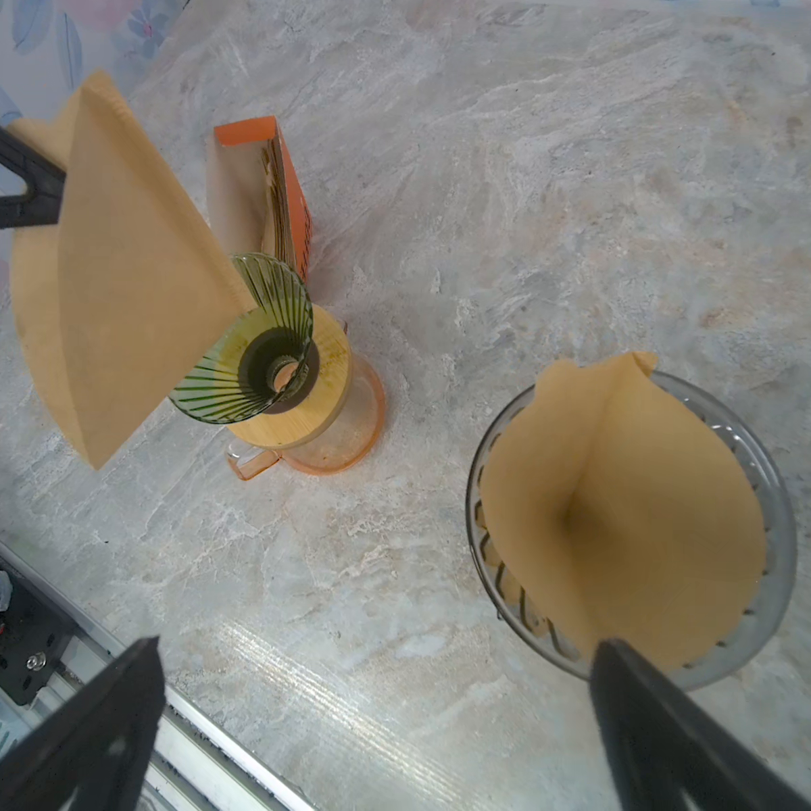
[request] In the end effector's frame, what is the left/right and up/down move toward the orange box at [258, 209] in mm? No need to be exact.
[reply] Just 99 mm to the left and 52 mm up.
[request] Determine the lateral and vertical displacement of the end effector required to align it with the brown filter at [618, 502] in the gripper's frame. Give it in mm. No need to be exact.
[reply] To line the gripper up with the brown filter at [618, 502] in its own frame, it should move 111 mm to the right and 43 mm down.
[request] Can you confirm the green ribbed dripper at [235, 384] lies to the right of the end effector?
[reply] No.
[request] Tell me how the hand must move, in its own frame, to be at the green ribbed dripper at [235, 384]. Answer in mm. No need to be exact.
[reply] In the tool frame, the offset from the fingertips to the green ribbed dripper at [235, 384] is 93 mm to the left, 38 mm down and 217 mm forward.
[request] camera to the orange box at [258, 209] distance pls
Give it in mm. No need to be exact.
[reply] 390 mm, roughly.
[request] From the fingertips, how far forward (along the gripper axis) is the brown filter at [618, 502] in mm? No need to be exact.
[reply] The brown filter at [618, 502]: 103 mm.
